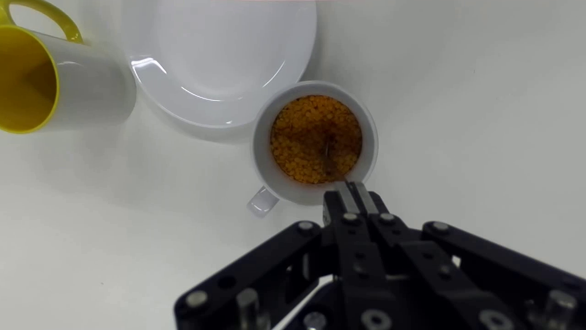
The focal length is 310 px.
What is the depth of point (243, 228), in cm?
33.6
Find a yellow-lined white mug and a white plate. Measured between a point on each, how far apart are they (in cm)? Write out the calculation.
Yellow-lined white mug: pixel (67, 87), depth ≈ 24.3 cm
White plate: pixel (218, 52), depth ≈ 30.8 cm
Offset in the image plane ≈ 11.4 cm
Depth offset = 30.8 - 24.3 = 6.5 cm
Distance = √(offset in the image plane² + depth offset²) = √(11.4² + 6.5²) = 13.1 cm
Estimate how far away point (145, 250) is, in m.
0.36
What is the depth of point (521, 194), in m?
0.29
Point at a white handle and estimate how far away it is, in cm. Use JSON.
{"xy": [261, 204], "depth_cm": 32.4}
